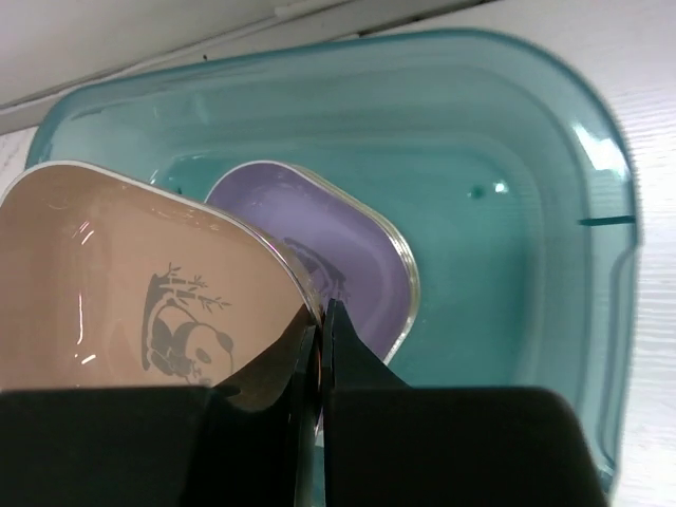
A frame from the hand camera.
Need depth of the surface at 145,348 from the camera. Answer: 18cm
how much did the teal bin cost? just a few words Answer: can't tell from the photo
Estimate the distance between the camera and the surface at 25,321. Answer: 18cm
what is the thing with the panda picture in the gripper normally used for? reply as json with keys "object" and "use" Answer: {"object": "plate", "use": "serving or holding food"}
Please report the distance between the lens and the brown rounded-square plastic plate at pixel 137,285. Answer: 18cm
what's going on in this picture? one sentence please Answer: a black gripper is holding a peachy-tan plate with a panda design over a clear teal plastic bin that has a purple plate inside it.
